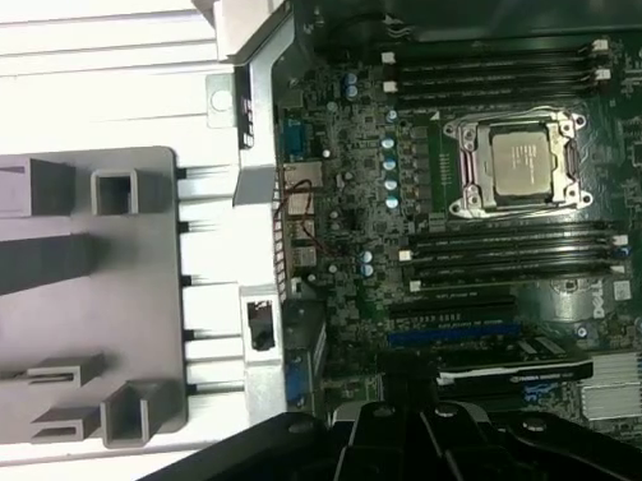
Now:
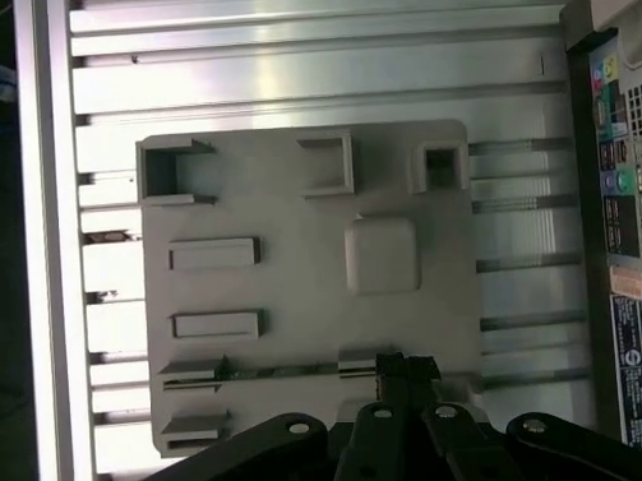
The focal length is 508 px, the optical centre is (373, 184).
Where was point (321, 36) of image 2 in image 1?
[46, 69]
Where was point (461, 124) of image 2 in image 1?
[169, 149]
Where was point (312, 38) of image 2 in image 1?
[38, 71]
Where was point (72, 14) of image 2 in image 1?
out of view
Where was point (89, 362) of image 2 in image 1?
out of view
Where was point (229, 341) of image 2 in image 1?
out of view
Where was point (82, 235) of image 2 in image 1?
out of view
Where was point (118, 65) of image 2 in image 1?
out of view
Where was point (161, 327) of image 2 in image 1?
out of view
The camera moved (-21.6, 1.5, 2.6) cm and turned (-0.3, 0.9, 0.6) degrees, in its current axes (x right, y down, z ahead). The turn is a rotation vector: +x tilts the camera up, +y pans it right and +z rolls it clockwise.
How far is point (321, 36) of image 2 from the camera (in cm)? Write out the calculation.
In image 1: (46, 69)
Lens distortion: small
Corrected for the turn = (46, 69) rotated by (0.3, -0.9, -0.6) degrees = (33, 69)
Parallax in x = 33 − 321 = -288 px
Pixels from centre = 33 − 373 = -340 px
Depth = (focal length × move right − pixels from centre × move ahead) / parallax = (508 × (-21.6) − (-340) × 2.6) / (-288) = (-10972.8 − (-884)) / (-288) = -10088.8 / (-288) = 35.0 cm
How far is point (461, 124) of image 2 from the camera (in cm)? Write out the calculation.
In image 1: (169, 149)
Lens distortion: small
Corrected for the turn = (169, 149) rotated by (0.3, -0.9, -0.6) degrees = (159, 148)
Parallax in x = 159 − 461 = -302 px
Pixels from centre = 159 − 373 = -214 px
Depth = (focal length × move right − pixels from centre × move ahead) / parallax = (508 × (-21.6) − (-214) × 2.6) / (-302) = (-10972.8 − (-556.4)) / (-302) = -10416.4 / (-302) = 34.5 cm
